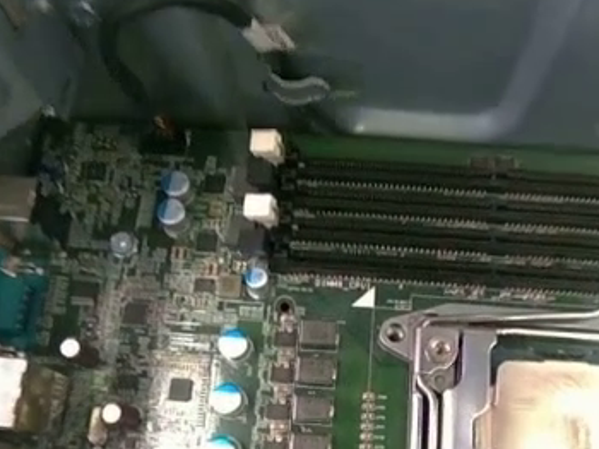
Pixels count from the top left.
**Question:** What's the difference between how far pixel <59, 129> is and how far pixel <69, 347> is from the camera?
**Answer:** roughly 0.038 metres

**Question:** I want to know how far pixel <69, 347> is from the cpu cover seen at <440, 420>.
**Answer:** roughly 0.101 metres

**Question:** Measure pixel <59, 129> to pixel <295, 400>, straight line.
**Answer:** roughly 0.114 metres

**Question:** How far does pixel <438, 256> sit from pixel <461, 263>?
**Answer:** roughly 0.007 metres

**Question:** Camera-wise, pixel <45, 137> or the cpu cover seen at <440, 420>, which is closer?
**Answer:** the cpu cover seen at <440, 420>

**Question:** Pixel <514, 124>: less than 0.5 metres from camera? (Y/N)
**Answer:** Y

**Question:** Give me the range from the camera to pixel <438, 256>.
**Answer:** roughly 0.198 metres

